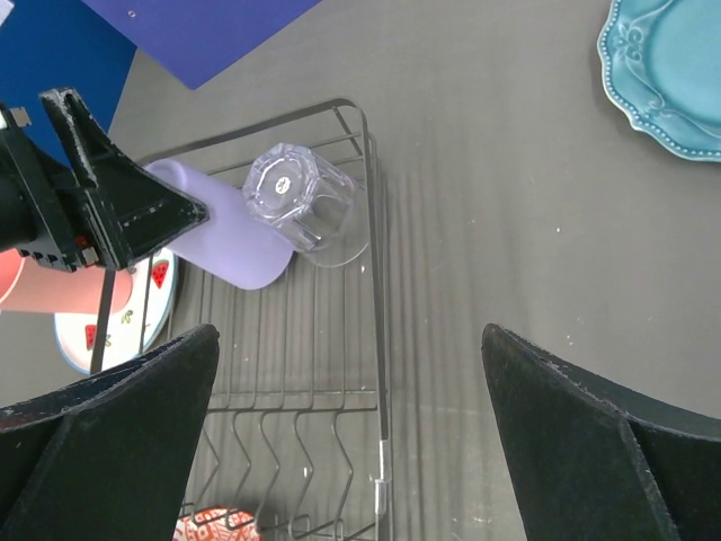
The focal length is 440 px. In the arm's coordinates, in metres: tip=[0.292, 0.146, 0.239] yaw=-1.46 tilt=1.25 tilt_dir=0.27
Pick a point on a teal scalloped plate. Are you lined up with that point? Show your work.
Teal scalloped plate: pixel (659, 45)
Where the gripper would land if lowered vertically: (476, 388)
Offset right in the image ≈ 0.167 m
Offset up in the image ≈ 0.250 m
Image right, in the arm's axes = (cos(yaw), sin(yaw)) = (cos(-1.46), sin(-1.46)) = (0.111, -0.994)
Image up, in the arm's axes = (-sin(yaw), cos(yaw)) = (0.994, 0.111)
Move = offset right × image right + offset up × image up = 0.167 × (0.111, -0.994) + 0.250 × (0.994, 0.111) = (0.267, -0.138) m
Goal = tip + move = (0.292, 0.146) + (0.267, -0.138) = (0.559, 0.008) m
Distance to move = √(0.267² + (-0.138)²) = 0.301 m
Lined up (within 0.02 m)? 0.301 ≥ 0.02, so no
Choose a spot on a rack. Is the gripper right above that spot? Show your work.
Rack: pixel (296, 451)
Where the gripper would land if lowered vertically: (476, 388)
Offset right in the image ≈ -0.162 m
Offset up in the image ≈ -0.048 m
Image right, in the arm's axes = (cos(yaw), sin(yaw)) = (cos(-1.46), sin(-1.46)) = (0.111, -0.994)
Image up, in the arm's axes = (-sin(yaw), cos(yaw)) = (0.994, 0.111)
Move = offset right × image right + offset up × image up = -0.162 × (0.111, -0.994) + (-0.048) × (0.994, 0.111) = (-0.066, 0.156) m
Goal = tip + move = (0.292, 0.146) + (-0.066, 0.156) = (0.226, 0.302) m
Distance to move = √((-0.066)² + 0.156²) = 0.169 m
Lined up (within 0.02 m)? 0.169 ≥ 0.02, so no
